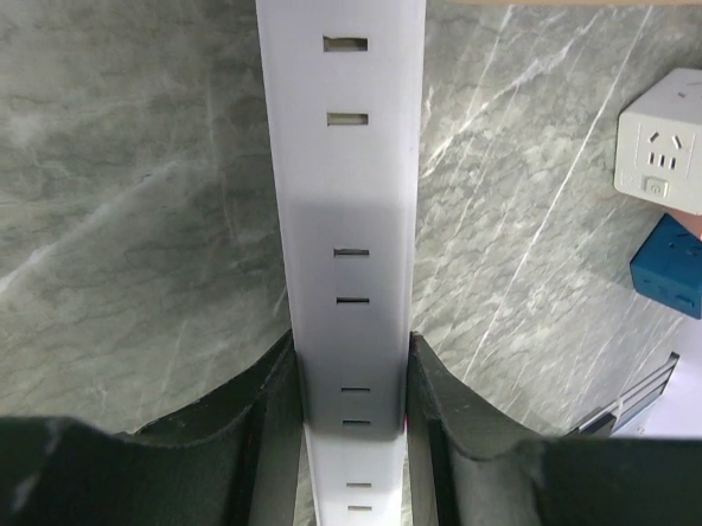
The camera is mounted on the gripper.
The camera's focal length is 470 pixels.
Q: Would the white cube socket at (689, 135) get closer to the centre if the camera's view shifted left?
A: no
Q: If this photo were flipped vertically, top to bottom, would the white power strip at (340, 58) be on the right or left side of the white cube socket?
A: left
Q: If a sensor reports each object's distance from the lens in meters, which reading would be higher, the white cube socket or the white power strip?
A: the white cube socket
